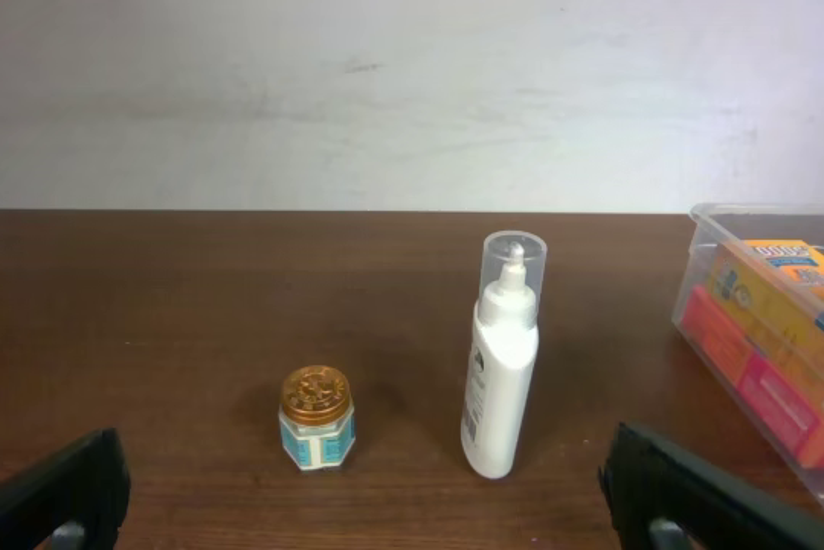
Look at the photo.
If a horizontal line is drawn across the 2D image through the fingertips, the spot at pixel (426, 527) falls below it.
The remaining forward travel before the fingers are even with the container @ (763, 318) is 7.9 inches.
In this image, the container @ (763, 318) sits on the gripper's right.
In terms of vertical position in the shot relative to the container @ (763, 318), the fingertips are further down.
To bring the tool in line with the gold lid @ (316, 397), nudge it left.
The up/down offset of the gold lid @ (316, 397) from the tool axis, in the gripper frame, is 4.3 inches down.
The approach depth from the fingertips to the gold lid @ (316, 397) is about 5.7 inches.
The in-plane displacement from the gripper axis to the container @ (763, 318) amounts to 9.9 inches to the right and 3.6 inches down.
